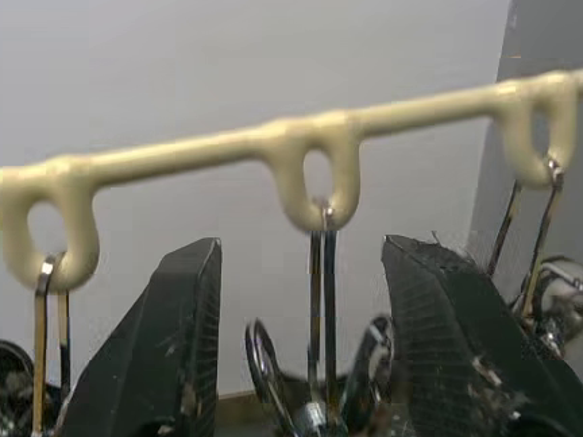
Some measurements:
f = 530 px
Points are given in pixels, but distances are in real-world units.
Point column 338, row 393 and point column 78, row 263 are 5.5 cm apart.
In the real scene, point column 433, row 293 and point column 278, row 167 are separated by 3.8 cm, point to point.
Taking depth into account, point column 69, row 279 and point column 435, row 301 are 6.3 cm apart.
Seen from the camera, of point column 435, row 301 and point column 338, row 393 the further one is point column 338, row 393.
